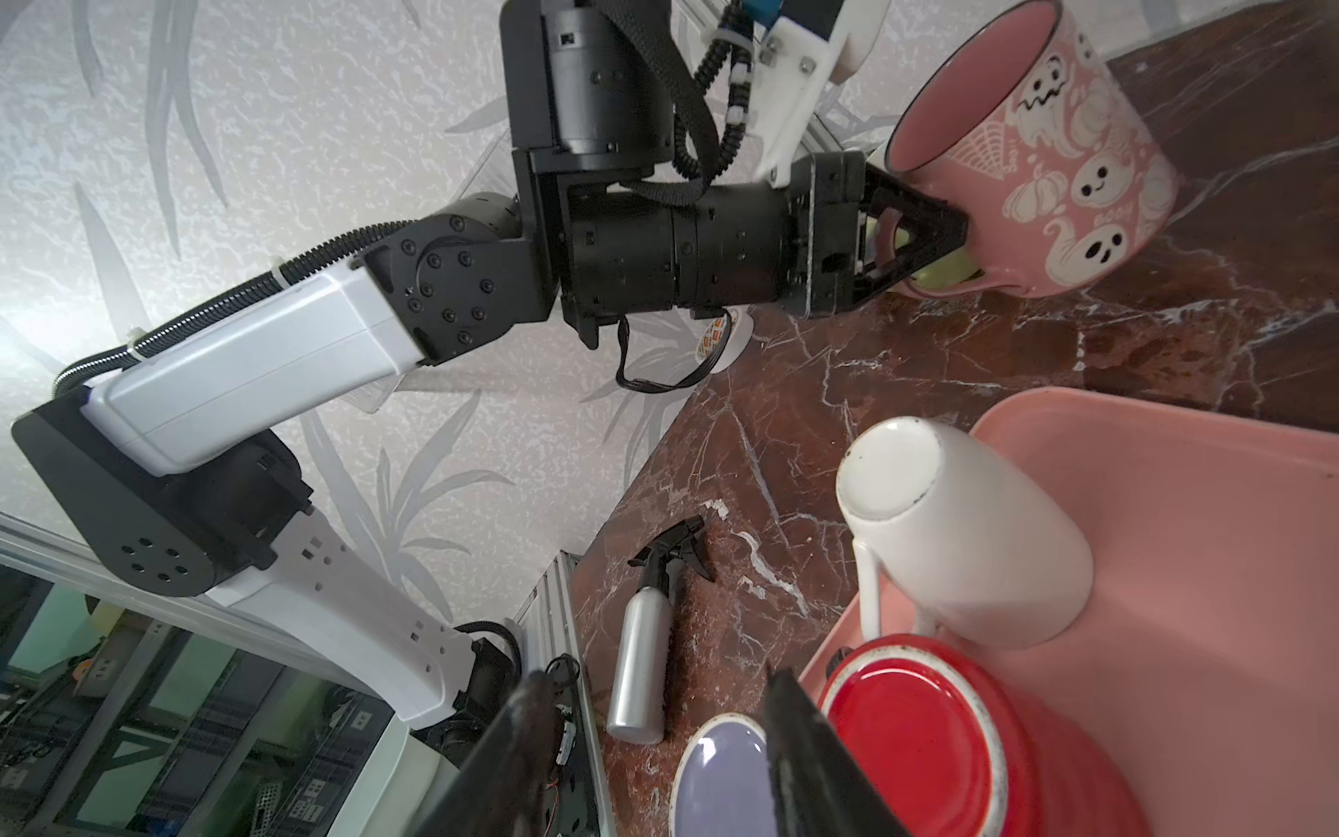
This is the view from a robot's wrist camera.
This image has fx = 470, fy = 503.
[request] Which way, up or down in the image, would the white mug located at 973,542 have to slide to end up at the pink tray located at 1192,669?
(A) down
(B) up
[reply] A
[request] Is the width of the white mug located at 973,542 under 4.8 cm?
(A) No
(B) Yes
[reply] A
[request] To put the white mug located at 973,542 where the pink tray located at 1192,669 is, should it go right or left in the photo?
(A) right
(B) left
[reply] A
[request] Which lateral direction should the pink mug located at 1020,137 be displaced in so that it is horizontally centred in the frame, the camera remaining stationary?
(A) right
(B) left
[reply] B
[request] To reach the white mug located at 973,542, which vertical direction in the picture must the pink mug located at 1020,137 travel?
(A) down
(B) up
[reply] A
